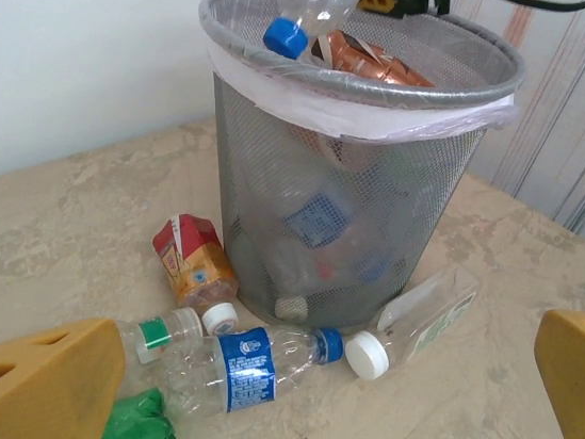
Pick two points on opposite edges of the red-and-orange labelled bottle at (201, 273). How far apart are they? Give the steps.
True size ≈ 5.7 cm
Edges: (171, 287), (228, 262)
Apparent size = √((228 − 171)² + (287 − 262)²) = 62 px
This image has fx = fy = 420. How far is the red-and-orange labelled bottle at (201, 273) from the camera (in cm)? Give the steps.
Distance from the camera = focal length × true size ÷ apparent size = 420 × 5.7 ÷ 62 = 38.6 cm
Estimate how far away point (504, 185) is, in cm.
75.8
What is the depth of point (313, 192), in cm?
29.7
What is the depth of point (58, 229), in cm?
47.9
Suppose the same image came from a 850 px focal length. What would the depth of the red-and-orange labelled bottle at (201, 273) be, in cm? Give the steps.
Distance from the camera = focal length × true size ÷ apparent size = 850 × 5.7 ÷ 62 = 78.1 cm
